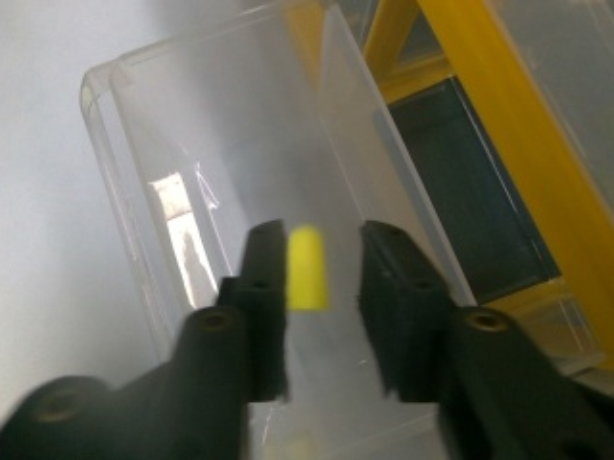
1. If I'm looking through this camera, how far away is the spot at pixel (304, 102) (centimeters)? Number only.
22.1
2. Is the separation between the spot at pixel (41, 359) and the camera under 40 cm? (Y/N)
Y
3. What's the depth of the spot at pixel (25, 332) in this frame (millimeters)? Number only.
192
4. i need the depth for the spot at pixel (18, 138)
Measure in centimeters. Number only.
20.9
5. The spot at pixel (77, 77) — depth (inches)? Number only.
8.6
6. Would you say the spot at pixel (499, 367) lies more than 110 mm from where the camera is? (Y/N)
N
